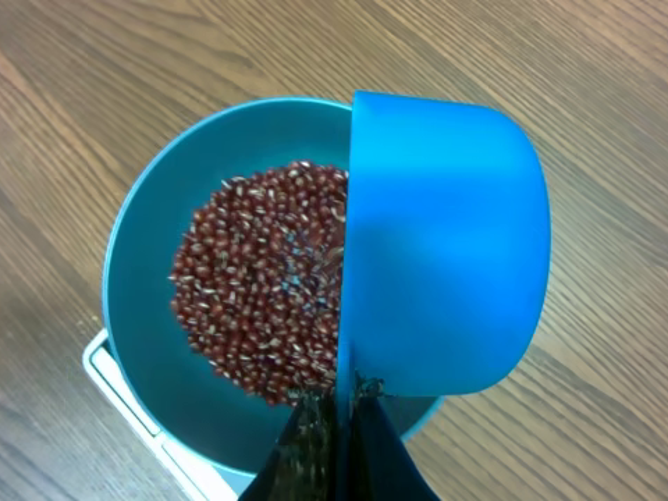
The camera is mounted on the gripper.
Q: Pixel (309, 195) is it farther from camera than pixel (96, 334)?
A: Nope
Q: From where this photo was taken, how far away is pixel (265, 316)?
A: 247 mm
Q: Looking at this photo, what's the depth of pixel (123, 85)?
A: 331 mm
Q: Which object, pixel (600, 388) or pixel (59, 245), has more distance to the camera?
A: Pixel (59, 245)
